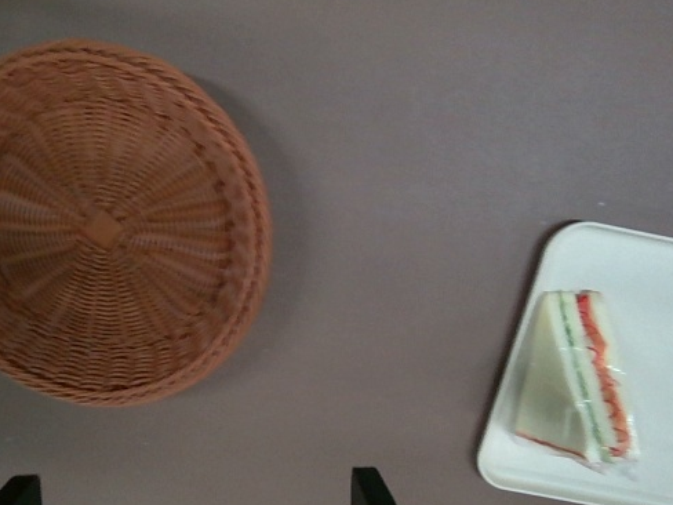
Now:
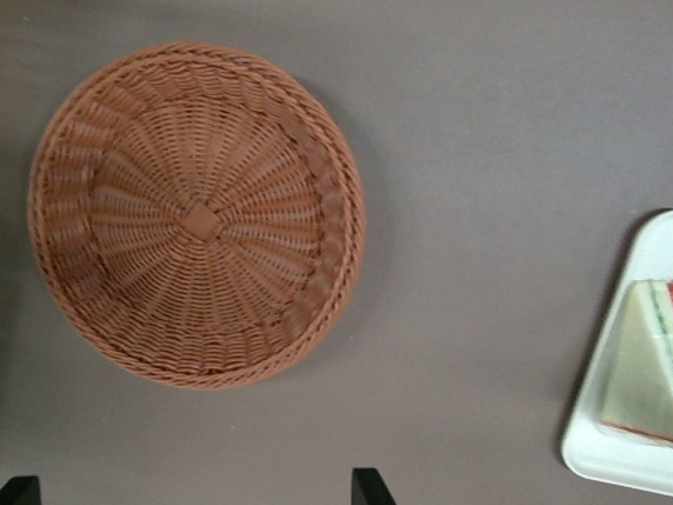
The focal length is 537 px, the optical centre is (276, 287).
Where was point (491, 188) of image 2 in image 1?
[404, 197]
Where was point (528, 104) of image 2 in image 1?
[439, 112]
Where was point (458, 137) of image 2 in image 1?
[370, 145]
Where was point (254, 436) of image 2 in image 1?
[168, 452]
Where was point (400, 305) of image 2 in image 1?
[315, 316]
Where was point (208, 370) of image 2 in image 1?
[113, 386]
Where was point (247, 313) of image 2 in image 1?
[156, 326]
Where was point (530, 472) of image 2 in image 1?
[448, 483]
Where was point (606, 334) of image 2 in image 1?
[518, 345]
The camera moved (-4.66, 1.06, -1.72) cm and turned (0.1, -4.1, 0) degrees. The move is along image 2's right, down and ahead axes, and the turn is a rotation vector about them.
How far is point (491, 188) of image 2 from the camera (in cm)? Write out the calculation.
In image 1: (404, 197)
Lens distortion: small
Corrected for the turn = (404, 197) rotated by (-0.1, 4.1, 0) degrees = (445, 196)
Shift in x = 445 - 491 = -46 px
Pixels from centre = 445 - 276 = 169 px
Depth = (focal length * move right - pixels from centre * move ahead) / shift = (537 * (-4.66) - 169 * (-1.72)) / (-46) = (-2502.42 - (-290.68)) / (-46) = -2211.74 / (-46) = 48.1 cm
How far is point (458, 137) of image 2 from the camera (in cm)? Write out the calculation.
In image 1: (370, 145)
Lens distortion: small
Corrected for the turn = (370, 145) rotated by (-0.1, 4.1, 0) degrees = (410, 144)
Shift in x = 410 - 458 = -48 px
Pixels from centre = 410 - 276 = 134 px
Depth = (focal length * move right - pixels from centre * move ahead) / shift = (537 * (-4.66) - 134 * (-1.72)) / (-48) = (-2502.42 - (-230.48)) / (-48) = -2271.94 / (-48) = 47.3 cm
